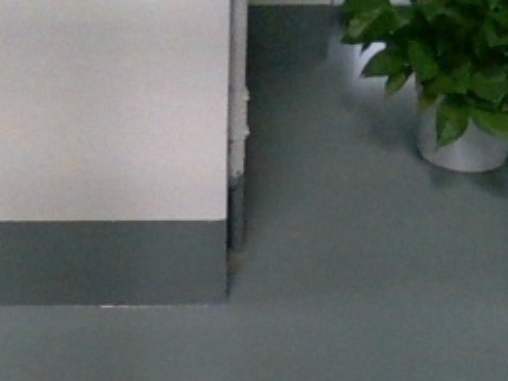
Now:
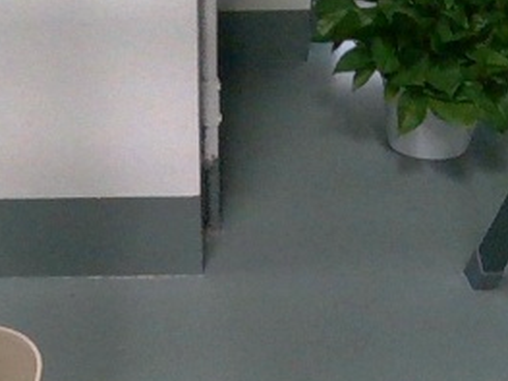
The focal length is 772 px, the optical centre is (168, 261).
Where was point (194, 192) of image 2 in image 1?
[219, 215]
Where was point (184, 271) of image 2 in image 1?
[206, 301]
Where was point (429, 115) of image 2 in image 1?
[471, 125]
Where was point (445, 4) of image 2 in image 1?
[489, 5]
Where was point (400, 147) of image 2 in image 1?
[435, 158]
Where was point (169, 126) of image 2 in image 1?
[194, 144]
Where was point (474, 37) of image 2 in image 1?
out of view
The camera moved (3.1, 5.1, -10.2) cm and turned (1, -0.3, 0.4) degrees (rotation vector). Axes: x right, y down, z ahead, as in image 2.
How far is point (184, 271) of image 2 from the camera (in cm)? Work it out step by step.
Same point in image 1: (206, 301)
Lens distortion: small
Corrected for the turn = (206, 301) rotated by (-1, 0.3, -0.4) degrees = (210, 314)
Shift in y = 314 - 271 = 43 px
Pixels from centre = 314 - 261 = 53 px
Depth = (focal length * move down - pixels from centre * move ahead) / shift = (772 * 5.1 - 53 * (-10.2)) / 43 = (3937.2 - (-540.6)) / 43 = 4477.8 / 43 = 104.1 cm
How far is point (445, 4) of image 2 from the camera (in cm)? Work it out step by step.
Same point in image 1: (489, 5)
Lens distortion: small
Corrected for the turn = (489, 5) rotated by (-1, 0.3, -0.4) degrees = (490, 17)
Shift in x = 490 - 445 = 45 px
Pixels from centre = 490 - 168 = 322 px
Depth = (focal length * move right - pixels from centre * move ahead) / shift = (772 * 3.1 - 322 * (-10.2)) / 45 = (2393.2 - (-3284.4)) / 45 = 5677.6 / 45 = 126.2 cm
